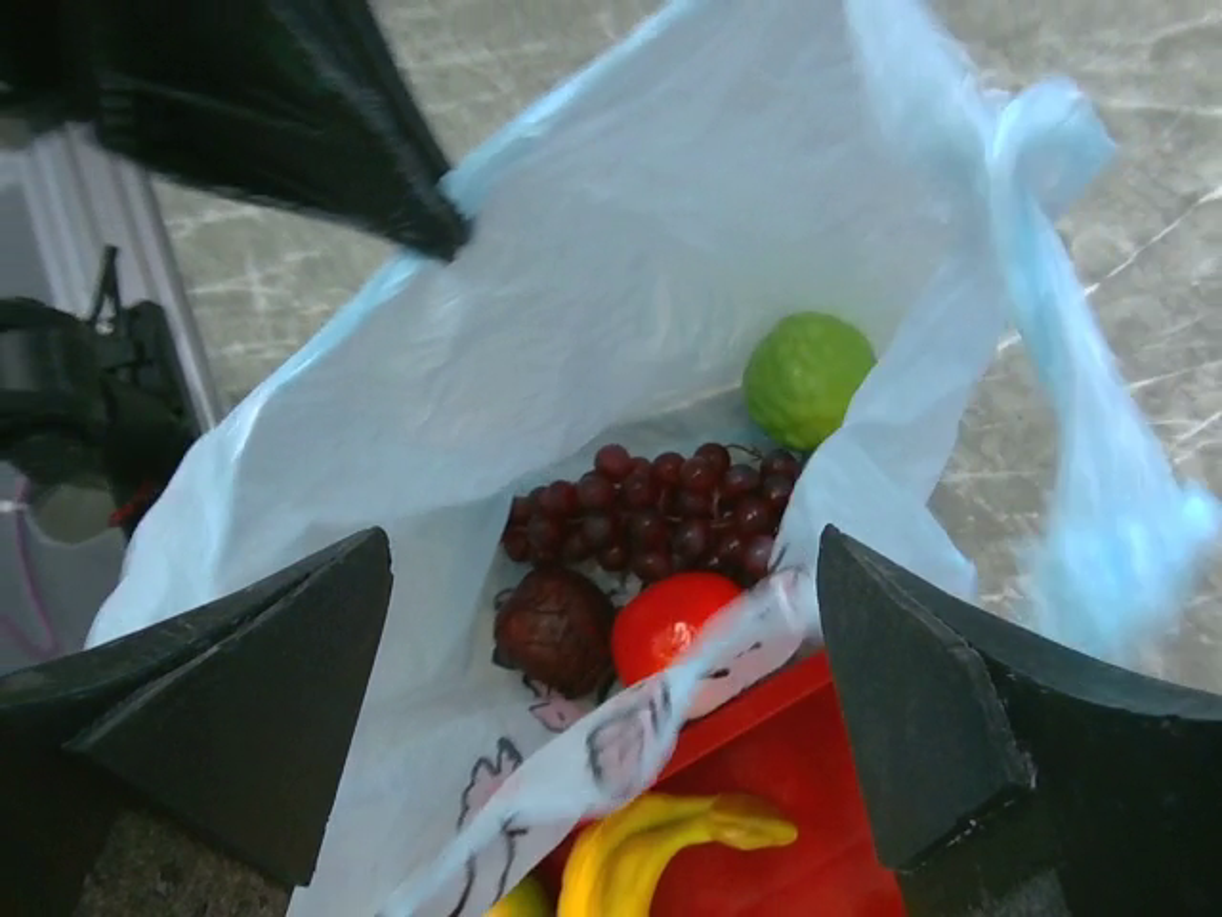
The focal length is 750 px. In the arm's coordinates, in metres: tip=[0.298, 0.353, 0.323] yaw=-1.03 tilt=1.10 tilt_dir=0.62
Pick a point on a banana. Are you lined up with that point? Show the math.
Banana: at (621, 854)
Spot straight below the gripper: (699, 599)
Error right in the image ≈ -0.037 m
Error up in the image ≈ -0.125 m
Image right, in the arm's axes = (cos(yaw), sin(yaw)) = (cos(-1.03), sin(-1.03)) = (0.515, -0.857)
Image up, in the arm's axes = (-sin(yaw), cos(yaw)) = (0.857, 0.515)
Move = error right * image right + error up * image up = -0.037 * (0.515, -0.857) + (-0.125) * (0.857, 0.515) = (-0.126, -0.033) m
Goal = tip + move = (0.298, 0.353) + (-0.126, -0.033) = (0.172, 0.320) m
Distance to move = sqrt((-0.126)^2 + (-0.033)^2) = 0.130 m
Lined up (within 0.02 m)? 0.130 >= 0.02, so no
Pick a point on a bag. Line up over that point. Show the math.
Bag: at (461, 402)
Spot straight below the gripper: (699, 599)
Error right in the image ≈ -0.068 m
Error up in the image ≈ 0.061 m
Image right, in the arm's axes = (cos(yaw), sin(yaw)) = (cos(-1.03), sin(-1.03)) = (0.515, -0.857)
Image up, in the arm's axes = (-sin(yaw), cos(yaw)) = (0.857, 0.515)
Move = error right * image right + error up * image up = -0.068 * (0.515, -0.857) + 0.061 * (0.857, 0.515) = (0.017, 0.090) m
Goal = tip + move = (0.298, 0.353) + (0.017, 0.090) = (0.315, 0.443) m
Distance to move = sqrt(0.017^2 + 0.090^2) = 0.092 m
Lined up before the move (within 0.02 m)? 0.092 >= 0.02, so no
